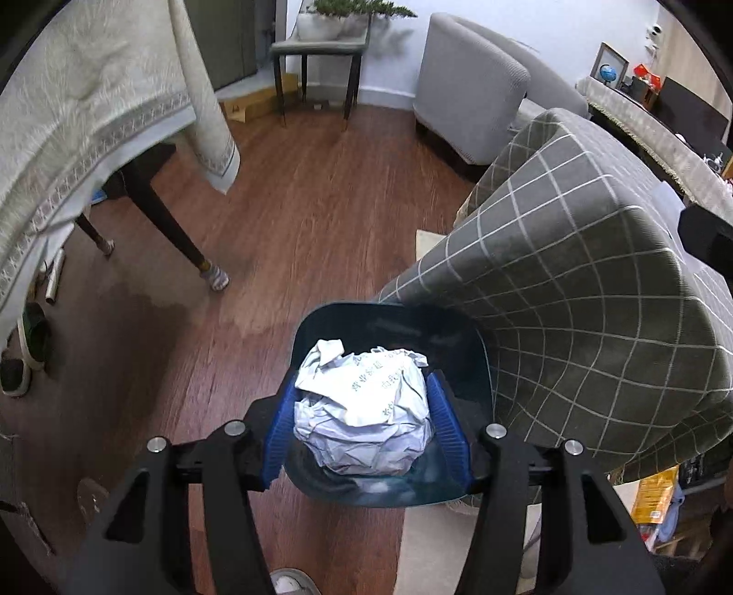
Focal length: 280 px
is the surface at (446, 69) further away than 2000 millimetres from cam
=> No
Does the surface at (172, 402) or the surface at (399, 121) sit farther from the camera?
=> The surface at (399, 121)
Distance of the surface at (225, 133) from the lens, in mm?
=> 333 millimetres
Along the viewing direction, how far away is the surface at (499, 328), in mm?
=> 314 millimetres
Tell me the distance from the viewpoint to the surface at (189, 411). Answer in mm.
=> 484 millimetres
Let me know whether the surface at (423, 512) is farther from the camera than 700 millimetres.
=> No
